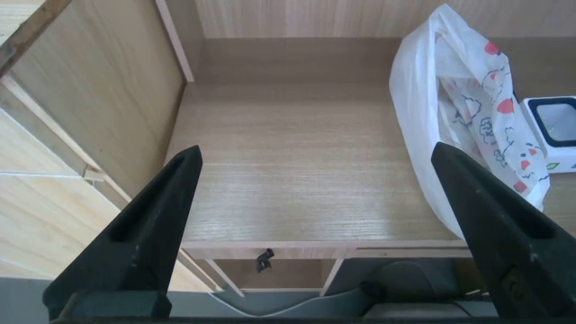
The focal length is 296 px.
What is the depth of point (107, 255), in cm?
7.5
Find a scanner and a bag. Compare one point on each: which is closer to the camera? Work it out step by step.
Scanner: at (559, 126), depth ≈ 45.5 cm
Bag: at (459, 117), depth ≈ 52.9 cm
Depths: 45.5 < 52.9
Closer to the camera: scanner
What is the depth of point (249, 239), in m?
0.413
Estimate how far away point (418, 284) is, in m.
1.064
